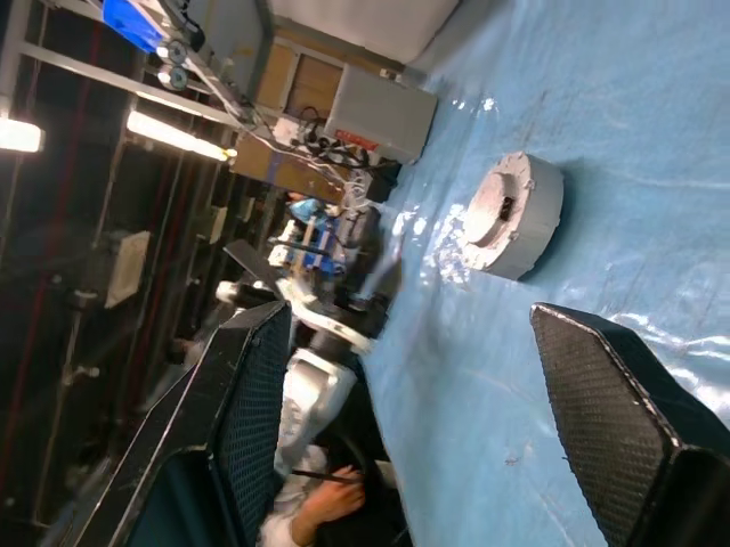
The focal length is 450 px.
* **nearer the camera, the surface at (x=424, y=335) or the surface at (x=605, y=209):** the surface at (x=605, y=209)
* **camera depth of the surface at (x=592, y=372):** 7.8 centimeters
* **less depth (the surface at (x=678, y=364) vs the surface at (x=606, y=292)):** the surface at (x=678, y=364)
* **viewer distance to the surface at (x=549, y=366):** 9.7 centimeters
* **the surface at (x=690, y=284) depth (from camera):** 18.8 centimeters
